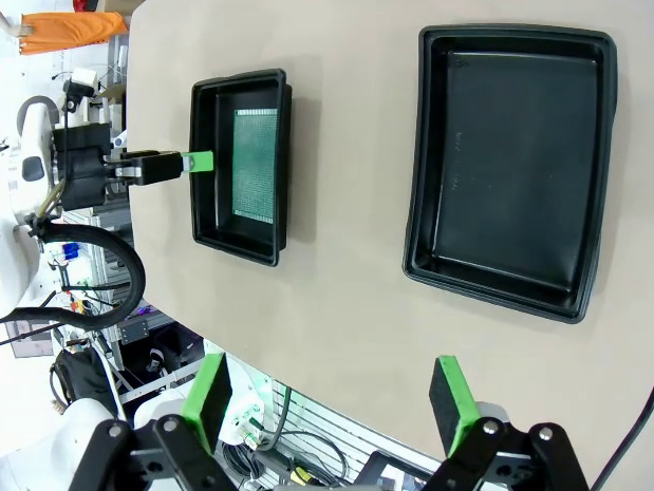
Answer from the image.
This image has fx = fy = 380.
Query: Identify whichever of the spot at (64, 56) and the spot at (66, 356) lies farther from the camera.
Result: the spot at (64, 56)
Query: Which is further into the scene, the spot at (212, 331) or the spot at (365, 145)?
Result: the spot at (212, 331)
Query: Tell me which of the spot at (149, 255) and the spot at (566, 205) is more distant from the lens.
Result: the spot at (149, 255)
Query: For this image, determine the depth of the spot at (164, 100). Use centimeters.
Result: 52.7 centimeters
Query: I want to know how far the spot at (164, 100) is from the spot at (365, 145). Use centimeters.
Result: 38.1 centimeters
